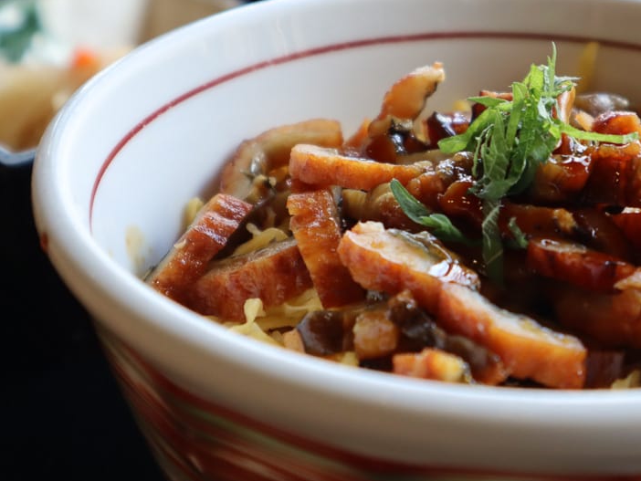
What distance separates the spot at (49, 382) from the camera? Give it in centimetres. A rough figure will do. -> 32
What distance separates the shredded green shiso garnish near (507, 154) from the camera? Give it in centimetres. A rough figure will do. -> 28
What distance separates the spot at (167, 219) from the camera? Give it in centimetres. A rough figure will do. -> 30
What distance separates the spot at (191, 378) from the camera? Give it in centimetres. A rough figure will do. -> 23
What distance separates the spot at (9, 381) from the camera? Give it in centimetres. A rough figure will do. -> 32
Measure how far the shredded green shiso garnish near (507, 154) and the spot at (167, 219) are from each other. Give it in centimetres. A rough figure will do. -> 7
